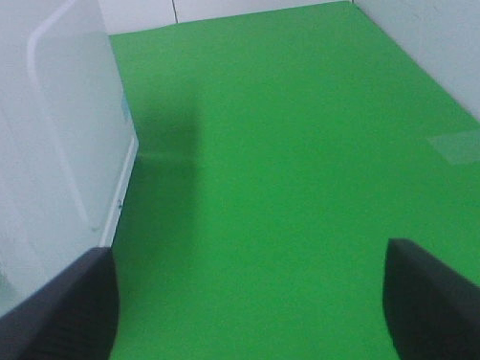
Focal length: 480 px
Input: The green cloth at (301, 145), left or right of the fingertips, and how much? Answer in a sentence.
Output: The side-to-side move that centers the gripper on the green cloth at (301, 145) is 0.075 m right.
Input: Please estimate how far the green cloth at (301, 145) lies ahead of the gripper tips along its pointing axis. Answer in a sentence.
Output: The green cloth at (301, 145) lies ahead of the gripper tips, along the gripper axis, by 0.412 m.
